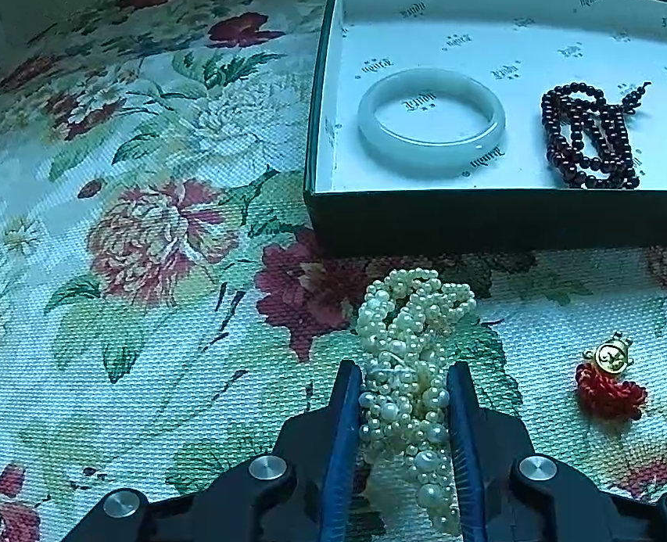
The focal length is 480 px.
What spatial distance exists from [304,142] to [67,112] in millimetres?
175

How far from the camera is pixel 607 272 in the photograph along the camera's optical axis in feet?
0.543

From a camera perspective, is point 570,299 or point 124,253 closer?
point 570,299

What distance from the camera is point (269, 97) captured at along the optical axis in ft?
0.814

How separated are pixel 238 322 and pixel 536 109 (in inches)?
7.01

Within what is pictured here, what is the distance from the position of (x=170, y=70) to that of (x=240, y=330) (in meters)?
0.199

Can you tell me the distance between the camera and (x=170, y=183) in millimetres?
216

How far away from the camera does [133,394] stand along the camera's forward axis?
15.8cm

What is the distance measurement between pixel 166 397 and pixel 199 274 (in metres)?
0.051

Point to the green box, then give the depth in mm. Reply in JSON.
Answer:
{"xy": [601, 216], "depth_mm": 154}

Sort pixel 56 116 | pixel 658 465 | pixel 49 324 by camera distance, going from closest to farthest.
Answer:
pixel 658 465 < pixel 49 324 < pixel 56 116

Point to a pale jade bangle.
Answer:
(431, 130)

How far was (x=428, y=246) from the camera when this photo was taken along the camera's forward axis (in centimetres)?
17.4

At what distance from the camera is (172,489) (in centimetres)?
13.8

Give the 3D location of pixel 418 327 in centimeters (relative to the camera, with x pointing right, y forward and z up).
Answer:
(2.2, 12.5, -1.5)

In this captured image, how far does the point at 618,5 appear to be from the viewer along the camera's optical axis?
26.3cm

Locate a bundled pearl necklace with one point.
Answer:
(414, 310)

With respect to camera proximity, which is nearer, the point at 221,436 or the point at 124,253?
the point at 221,436

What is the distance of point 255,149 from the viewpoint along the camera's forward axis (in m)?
0.224

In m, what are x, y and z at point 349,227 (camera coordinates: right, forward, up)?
(0.006, 0.167, 0.015)
